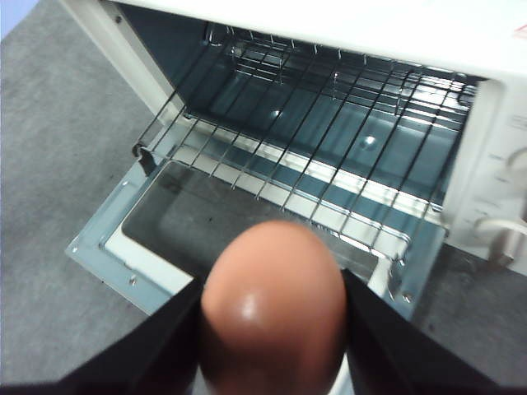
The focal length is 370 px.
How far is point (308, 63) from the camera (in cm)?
39.0
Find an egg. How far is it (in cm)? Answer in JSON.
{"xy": [273, 324], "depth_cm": 9.2}
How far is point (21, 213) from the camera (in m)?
0.447
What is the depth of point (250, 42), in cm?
40.7
